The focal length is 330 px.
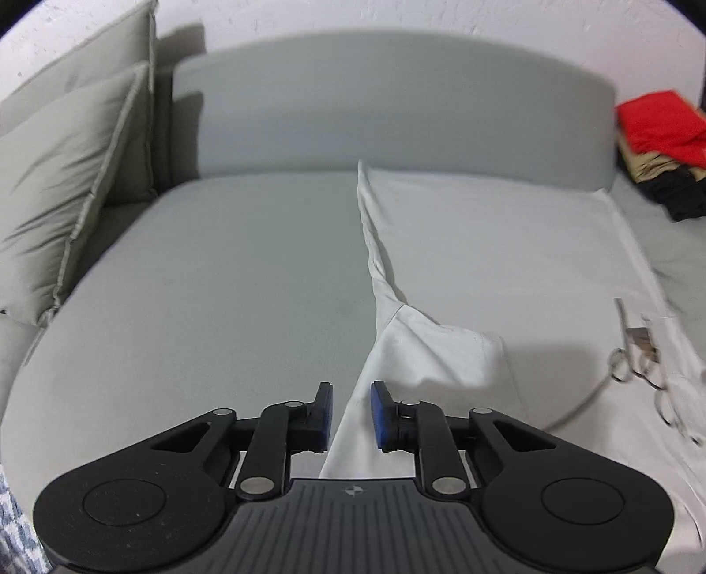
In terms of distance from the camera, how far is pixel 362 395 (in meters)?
0.21

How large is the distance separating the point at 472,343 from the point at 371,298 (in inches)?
3.81

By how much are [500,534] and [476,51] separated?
600 millimetres

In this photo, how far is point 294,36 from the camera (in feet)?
1.36

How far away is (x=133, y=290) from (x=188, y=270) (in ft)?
0.24

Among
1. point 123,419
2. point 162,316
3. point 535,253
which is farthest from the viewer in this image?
point 535,253

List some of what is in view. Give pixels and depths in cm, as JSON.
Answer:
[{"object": "grey sofa seat", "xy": [198, 273], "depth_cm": 32.2}, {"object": "backrest", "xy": [397, 97], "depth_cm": 44.5}]

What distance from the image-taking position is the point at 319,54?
0.43 m

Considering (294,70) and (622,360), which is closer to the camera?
(622,360)

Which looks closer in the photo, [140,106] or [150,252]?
[150,252]

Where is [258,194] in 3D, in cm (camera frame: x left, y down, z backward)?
(14.7, -17.0, -43.8)

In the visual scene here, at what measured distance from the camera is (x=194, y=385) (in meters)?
0.23

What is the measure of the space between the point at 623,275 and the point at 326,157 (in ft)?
1.57

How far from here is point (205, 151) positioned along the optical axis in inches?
20.52

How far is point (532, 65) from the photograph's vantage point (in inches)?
14.87

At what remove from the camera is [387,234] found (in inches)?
13.95

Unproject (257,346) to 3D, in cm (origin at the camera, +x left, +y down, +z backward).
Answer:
(8.3, 2.8, -25.5)

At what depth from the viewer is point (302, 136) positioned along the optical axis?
493mm
